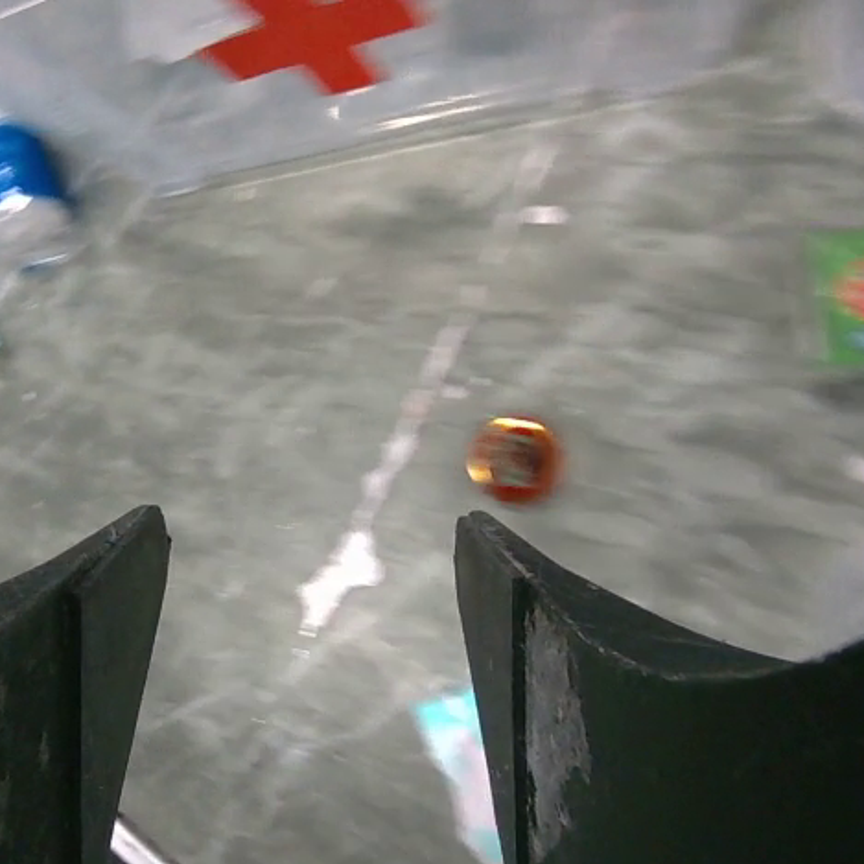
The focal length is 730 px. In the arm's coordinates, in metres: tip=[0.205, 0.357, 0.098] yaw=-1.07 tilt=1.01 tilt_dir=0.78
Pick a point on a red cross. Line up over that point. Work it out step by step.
Red cross: at (317, 35)
Where the gripper would land: (438, 507)
Offset right in the image ≈ -0.011 m
Offset up in the image ≈ 0.119 m
Image right, in the arm's axes = (cos(yaw), sin(yaw)) = (cos(-1.07), sin(-1.07)) = (0.480, -0.877)
Image up, in the arm's axes = (-sin(yaw), cos(yaw)) = (0.877, 0.480)
Move = offset right × image right + offset up × image up = -0.011 × (0.480, -0.877) + 0.119 × (0.877, 0.480) = (0.099, 0.067) m
Goal = tip + move = (0.205, 0.357) + (0.099, 0.067) = (0.304, 0.424) m
Length of the move = √(0.099² + 0.067²) = 0.120 m
Lined up to begin with (within 0.02 m)? 0.120 ≥ 0.02, so no
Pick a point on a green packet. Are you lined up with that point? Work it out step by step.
Green packet: at (859, 268)
Where the gripper would land: (438, 507)
Offset right in the image ≈ 0.110 m
Offset up in the image ≈ 0.059 m
Image right, in the arm's axes = (cos(yaw), sin(yaw)) = (cos(-1.07), sin(-1.07)) = (0.480, -0.877)
Image up, in the arm's axes = (-sin(yaw), cos(yaw)) = (0.877, 0.480)
Move = offset right × image right + offset up × image up = 0.110 × (0.480, -0.877) + 0.059 × (0.877, 0.480) = (0.105, -0.068) m
Goal = tip + move = (0.205, 0.357) + (0.105, -0.068) = (0.310, 0.289) m
Length of the move = √(0.105² + (-0.068)²) = 0.125 m
Lined up (within 0.02 m)? 0.125 ≥ 0.02, so no
